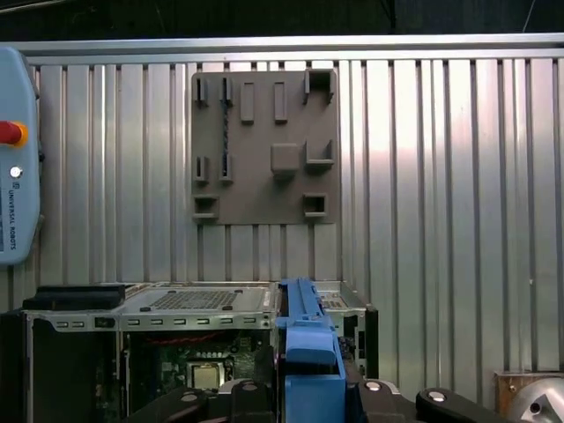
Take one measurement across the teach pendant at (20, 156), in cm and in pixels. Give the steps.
Actual size ≈ 28.0 cm
Endpoints: (20, 53), (20, 262)
Apparent size = 262 - 53 = 209 px
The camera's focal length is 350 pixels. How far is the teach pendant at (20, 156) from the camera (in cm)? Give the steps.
Depth = focal length · actual size / apparent size = 350 · 28.0 / 209 = 46.9 cm
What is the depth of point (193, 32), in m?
1.291
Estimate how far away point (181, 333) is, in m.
0.335
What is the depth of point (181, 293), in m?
0.409
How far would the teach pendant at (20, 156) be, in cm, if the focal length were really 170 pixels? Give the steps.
Depth = focal length · actual size / apparent size = 170 · 28.0 / 209 = 22.8 cm
